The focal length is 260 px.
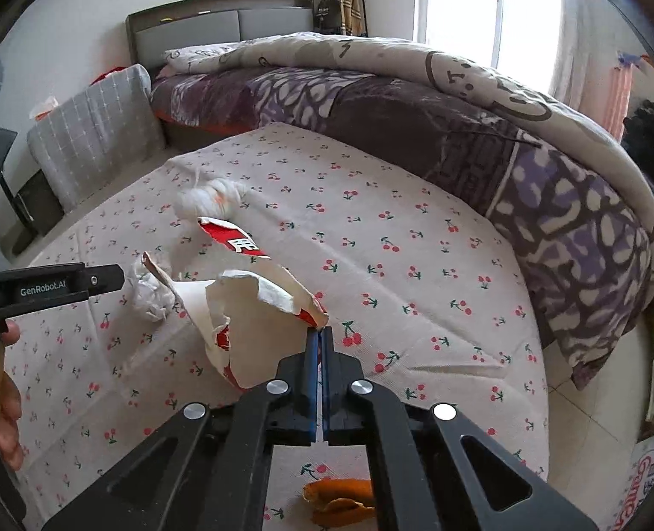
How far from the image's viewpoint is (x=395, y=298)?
0.610 ft

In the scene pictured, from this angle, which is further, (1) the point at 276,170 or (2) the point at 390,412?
(1) the point at 276,170

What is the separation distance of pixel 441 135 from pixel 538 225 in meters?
0.160

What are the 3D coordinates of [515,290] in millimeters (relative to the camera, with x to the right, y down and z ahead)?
(175, 22, 198)

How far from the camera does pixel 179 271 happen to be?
20.8 cm

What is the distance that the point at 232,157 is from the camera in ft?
1.082

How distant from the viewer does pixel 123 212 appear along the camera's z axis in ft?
0.904

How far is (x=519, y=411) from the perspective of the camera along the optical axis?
0.125m

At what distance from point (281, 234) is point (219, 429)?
0.589 feet

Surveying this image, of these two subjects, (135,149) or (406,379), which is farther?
(135,149)

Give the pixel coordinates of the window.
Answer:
[457,30]

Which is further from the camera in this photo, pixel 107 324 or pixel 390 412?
pixel 107 324

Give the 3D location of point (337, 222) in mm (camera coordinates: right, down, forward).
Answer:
(9, -38, 235)

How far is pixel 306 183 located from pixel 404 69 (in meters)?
0.286

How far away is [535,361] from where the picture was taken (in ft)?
0.500

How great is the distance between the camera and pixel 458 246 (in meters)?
0.223

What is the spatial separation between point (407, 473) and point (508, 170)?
0.318 meters

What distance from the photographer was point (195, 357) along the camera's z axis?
0.524ft
